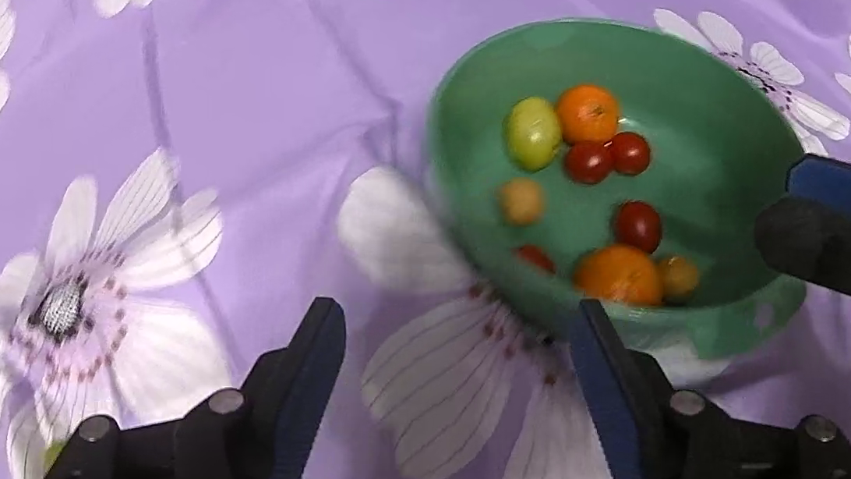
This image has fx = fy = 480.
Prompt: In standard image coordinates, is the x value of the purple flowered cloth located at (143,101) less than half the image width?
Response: Yes.

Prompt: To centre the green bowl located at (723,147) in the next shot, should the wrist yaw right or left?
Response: Right.

